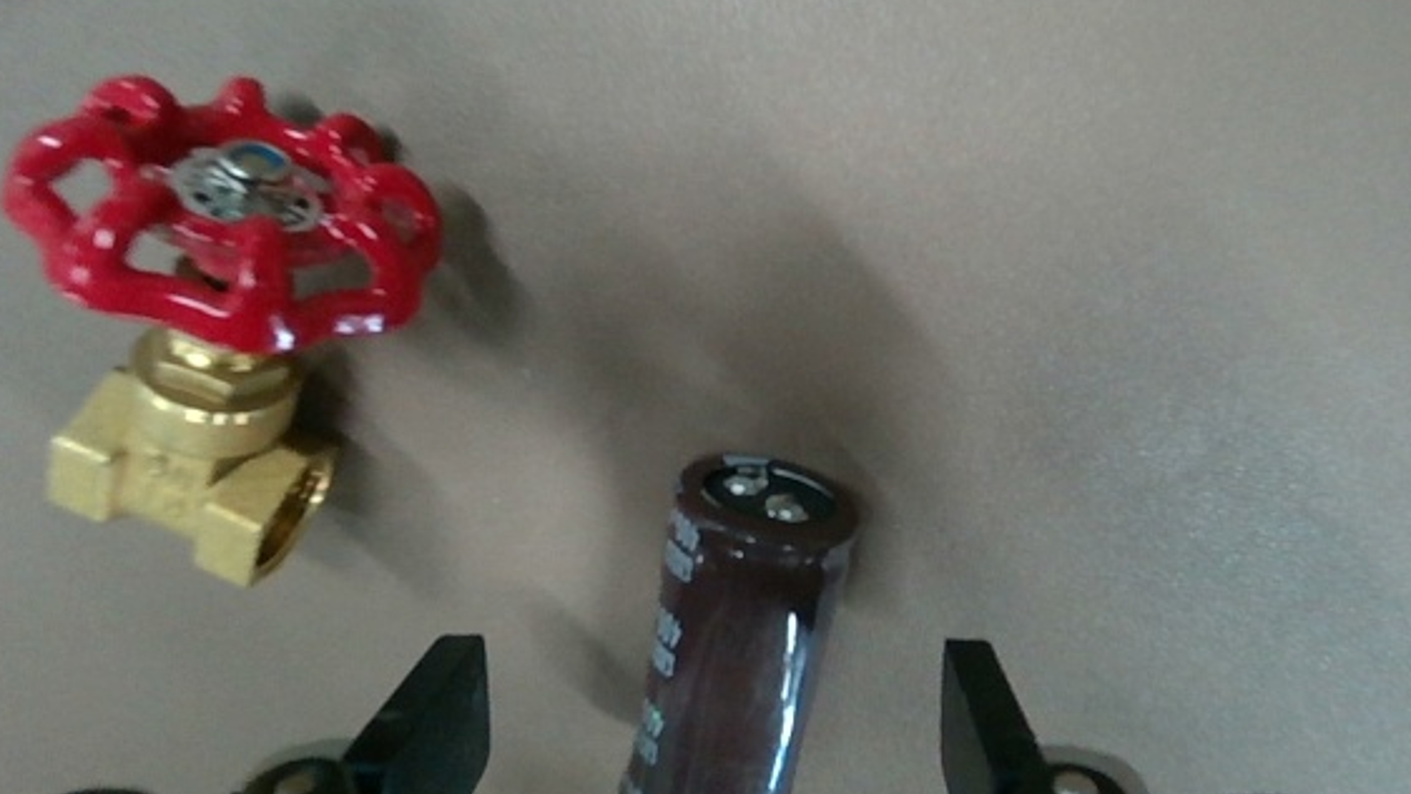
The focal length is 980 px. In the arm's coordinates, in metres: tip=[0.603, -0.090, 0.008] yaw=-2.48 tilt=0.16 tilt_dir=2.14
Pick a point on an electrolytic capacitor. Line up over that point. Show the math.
Electrolytic capacitor: pixel (741, 669)
Spot straight below the gripper: (712, 708)
Gap right in the picture ≈ 0.006 m
Gap up in the picture ≈ 0.014 m
Picture right, in the arm's axes = (cos(yaw), sin(yaw)) = (cos(-2.48), sin(-2.48)) = (-0.789, -0.614)
Picture up, in the arm's axes = (-sin(yaw), cos(yaw)) = (0.614, -0.789)
Move = gap right * picture right + gap up * picture up = 0.006 * (-0.789, -0.614) + 0.014 * (0.614, -0.789) = (0.004, -0.015) m
Goal = tip + move = (0.603, -0.090) + (0.004, -0.015) = (0.607, -0.105) m
Length of the move = sqrt(0.004^2 + (-0.015)^2) = 0.016 m
Already lined up (within 0.02 m)? 0.016 < 0.02, so yes
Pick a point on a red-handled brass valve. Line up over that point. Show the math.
Red-handled brass valve: pixel (217, 305)
Spot straight below the gripper: (712, 708)
Gap right in the picture ≈ -0.054 m
Gap up in the picture ≈ 0.077 m
Picture right, in the arm's axes = (cos(yaw), sin(yaw)) = (cos(-2.48), sin(-2.48)) = (-0.789, -0.614)
Picture up, in the arm's axes = (-sin(yaw), cos(yaw)) = (0.614, -0.789)
Move = gap right * picture right + gap up * picture up = -0.054 * (-0.789, -0.614) + 0.077 * (0.614, -0.789) = (0.090, -0.028) m
Goal = tip + move = (0.603, -0.090) + (0.090, -0.028) = (0.693, -0.118) m
Length of the move = sqrt(0.090^2 + (-0.028)^2) = 0.094 m
Already lined up (within 0.02 m)? 0.094 >= 0.02, so no
